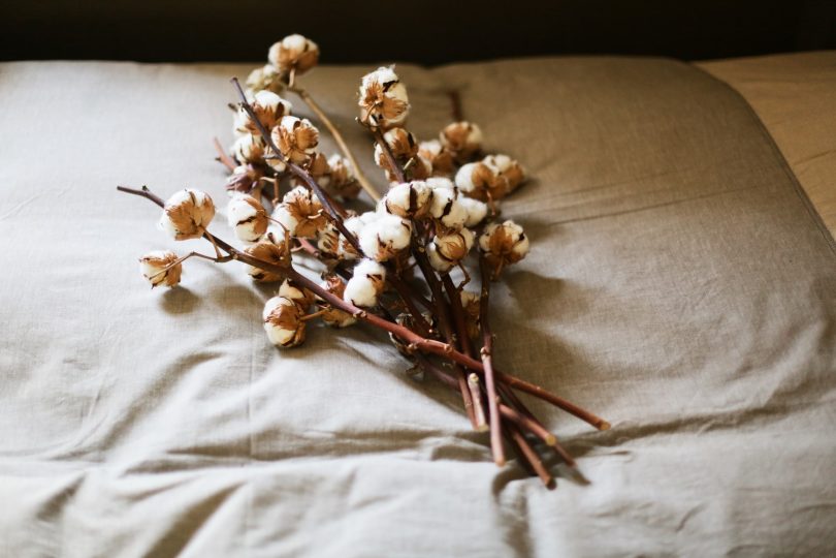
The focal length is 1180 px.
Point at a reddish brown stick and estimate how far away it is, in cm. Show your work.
Pixel: (393, 327)
Endpoints: (121, 190), (608, 426)
Size in pixels = sqrt((608 - 121)^2 + (426 - 190)^2) = 541 px
Actual size ≈ 41.9 cm
Distance = focal length * actual size / size in pixels = 1180 * 41.9 / 541 = 91.4 cm
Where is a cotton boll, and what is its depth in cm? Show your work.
Pixel: (383, 99)
Endpoints: (380, 67), (385, 127)
Size in pixels = sqrt((385 - 380)^2 + (127 - 67)^2) = 60 px
Actual size ≈ 5.0 cm
Distance = focal length * actual size / size in pixels = 1180 * 5.0 / 60 = 98.3 cm
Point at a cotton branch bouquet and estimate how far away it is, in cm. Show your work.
Pixel: (375, 242)
Endpoints: (230, 105), (606, 428)
Size in pixels = sqrt((606 - 230)^2 + (428 - 105)^2) = 496 px
Actual size ≈ 40.3 cm
Distance = focal length * actual size / size in pixels = 1180 * 40.3 / 496 = 95.9 cm
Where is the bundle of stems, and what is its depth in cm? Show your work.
Pixel: (407, 300)
Endpoints: (221, 151), (572, 461)
Size in pixels = sqrt((572 - 221)^2 + (461 - 151)^2) = 468 px
Actual size ≈ 37.5 cm
Distance = focal length * actual size / size in pixels = 1180 * 37.5 / 468 = 94.6 cm
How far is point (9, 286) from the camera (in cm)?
94.4
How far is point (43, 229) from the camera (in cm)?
99.6
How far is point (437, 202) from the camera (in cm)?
92.9
